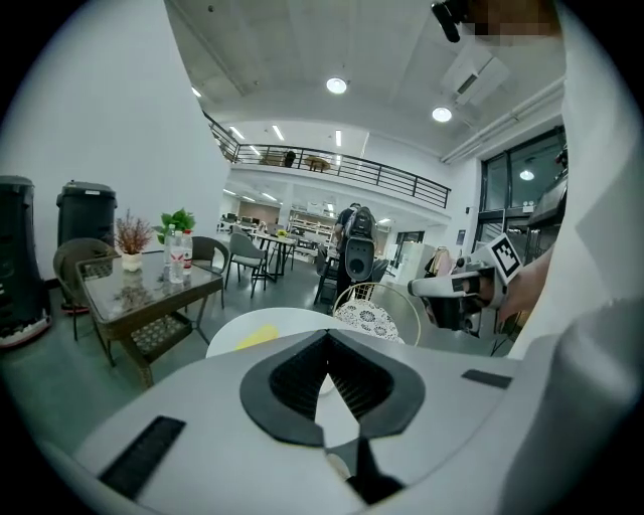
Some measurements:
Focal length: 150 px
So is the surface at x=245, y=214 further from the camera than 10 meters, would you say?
Nope.

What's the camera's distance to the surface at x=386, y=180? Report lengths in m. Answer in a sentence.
The distance from the camera to the surface at x=386, y=180 comes out to 4.38 meters.

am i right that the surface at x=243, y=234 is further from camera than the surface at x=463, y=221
Nope.

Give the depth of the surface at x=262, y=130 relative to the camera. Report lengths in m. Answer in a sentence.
The distance from the camera to the surface at x=262, y=130 is 5.04 meters.

